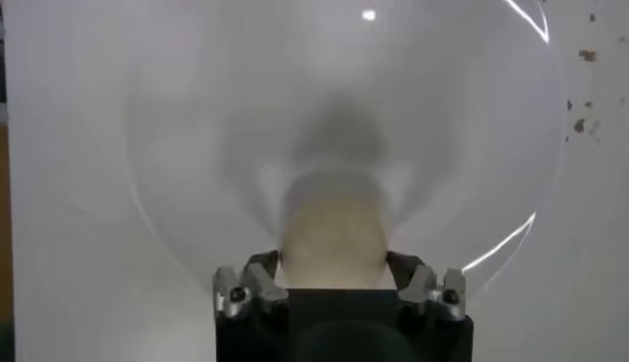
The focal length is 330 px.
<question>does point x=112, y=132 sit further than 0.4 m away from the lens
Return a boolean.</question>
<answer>false</answer>
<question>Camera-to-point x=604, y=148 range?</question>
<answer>0.267 m</answer>
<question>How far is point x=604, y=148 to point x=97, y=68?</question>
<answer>0.404 m</answer>
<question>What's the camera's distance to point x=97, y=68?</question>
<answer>0.237 m</answer>
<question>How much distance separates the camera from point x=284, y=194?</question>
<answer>0.250 m</answer>
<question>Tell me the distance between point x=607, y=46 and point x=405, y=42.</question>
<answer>0.166 m</answer>
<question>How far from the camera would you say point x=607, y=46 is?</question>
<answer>0.260 m</answer>
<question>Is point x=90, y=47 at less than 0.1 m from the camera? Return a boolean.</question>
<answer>false</answer>
